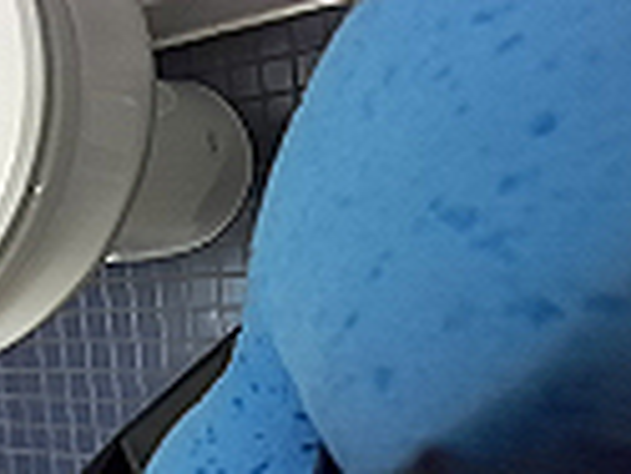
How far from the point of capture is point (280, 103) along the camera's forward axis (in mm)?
674

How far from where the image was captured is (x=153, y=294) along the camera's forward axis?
72.4cm

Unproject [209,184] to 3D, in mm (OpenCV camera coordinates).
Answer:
(-148, -74, 608)

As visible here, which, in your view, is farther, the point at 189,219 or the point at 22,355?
the point at 22,355

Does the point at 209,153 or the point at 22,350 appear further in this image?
the point at 22,350

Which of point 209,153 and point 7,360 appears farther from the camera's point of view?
point 7,360

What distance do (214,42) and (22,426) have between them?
0.784m

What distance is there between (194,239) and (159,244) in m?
0.060

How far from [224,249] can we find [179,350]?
7.42 inches

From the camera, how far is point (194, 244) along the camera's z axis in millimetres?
667

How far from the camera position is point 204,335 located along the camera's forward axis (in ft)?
2.312

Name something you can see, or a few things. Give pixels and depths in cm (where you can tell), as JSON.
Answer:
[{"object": "floor", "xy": [113, 355], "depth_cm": 74.8}, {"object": "sponge", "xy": [492, 214]}]

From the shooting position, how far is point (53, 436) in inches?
31.08

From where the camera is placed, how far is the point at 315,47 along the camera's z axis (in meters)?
0.655

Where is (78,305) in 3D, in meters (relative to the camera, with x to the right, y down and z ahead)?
(-0.422, 0.121, 0.763)

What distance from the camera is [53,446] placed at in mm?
791

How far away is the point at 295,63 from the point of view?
2.185 ft
